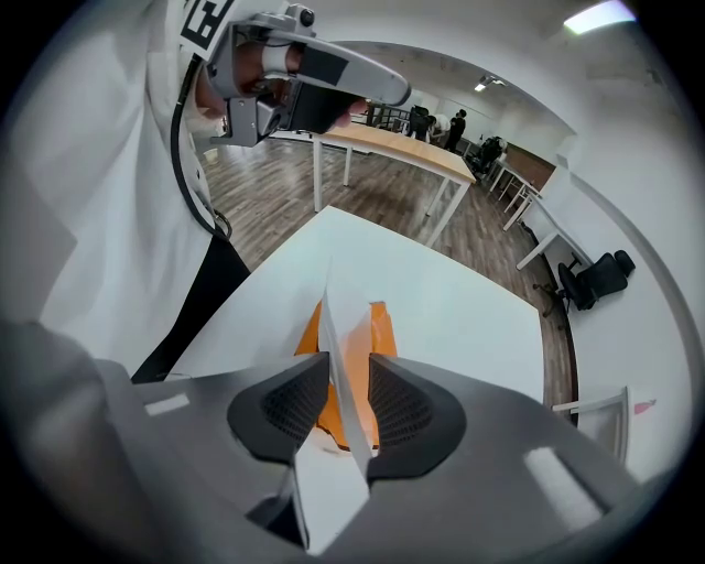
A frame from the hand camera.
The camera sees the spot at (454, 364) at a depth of 21.1 cm.
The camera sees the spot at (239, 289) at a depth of 25.0 cm.
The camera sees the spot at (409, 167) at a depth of 262.4 cm.
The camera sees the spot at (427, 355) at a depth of 22.0 cm.
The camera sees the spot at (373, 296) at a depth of 27.1 cm.
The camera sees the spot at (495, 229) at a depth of 188.9 cm.
